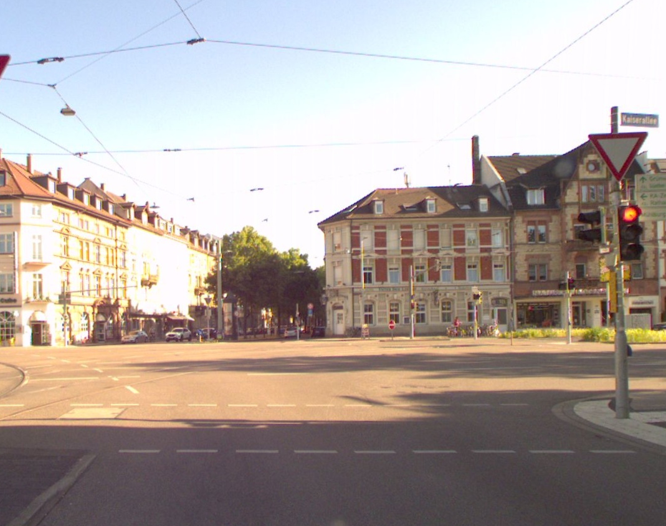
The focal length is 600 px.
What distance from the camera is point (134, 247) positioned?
75057mm

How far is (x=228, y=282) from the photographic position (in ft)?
223

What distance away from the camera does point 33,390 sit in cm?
1211

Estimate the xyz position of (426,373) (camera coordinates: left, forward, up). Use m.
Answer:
(-2.36, 17.02, -2.98)

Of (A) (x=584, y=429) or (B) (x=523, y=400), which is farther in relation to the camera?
(B) (x=523, y=400)

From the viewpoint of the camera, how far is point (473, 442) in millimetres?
7856

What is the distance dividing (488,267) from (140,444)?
57449 millimetres

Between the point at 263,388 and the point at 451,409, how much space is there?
4.21 meters

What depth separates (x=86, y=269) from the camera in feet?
206

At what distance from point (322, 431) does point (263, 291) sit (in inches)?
2401

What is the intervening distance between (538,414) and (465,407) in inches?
44.0

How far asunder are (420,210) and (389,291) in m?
8.41

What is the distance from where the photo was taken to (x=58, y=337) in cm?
5567

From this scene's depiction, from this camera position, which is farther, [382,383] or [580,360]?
[580,360]

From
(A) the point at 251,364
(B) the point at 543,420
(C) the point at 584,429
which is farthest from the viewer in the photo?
(A) the point at 251,364

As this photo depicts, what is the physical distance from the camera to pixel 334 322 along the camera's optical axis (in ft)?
198

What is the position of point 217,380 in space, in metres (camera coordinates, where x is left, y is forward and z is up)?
(2.93, 14.63, -2.88)

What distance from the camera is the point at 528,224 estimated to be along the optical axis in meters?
63.1

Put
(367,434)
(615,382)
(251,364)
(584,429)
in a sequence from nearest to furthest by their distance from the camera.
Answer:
(367,434)
(584,429)
(615,382)
(251,364)

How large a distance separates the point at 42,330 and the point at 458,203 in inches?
1678

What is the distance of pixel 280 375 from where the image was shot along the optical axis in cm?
1619

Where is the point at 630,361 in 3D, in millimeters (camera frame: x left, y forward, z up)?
(-8974, 21171, -3163)

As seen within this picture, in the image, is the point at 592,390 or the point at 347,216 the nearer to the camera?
the point at 592,390
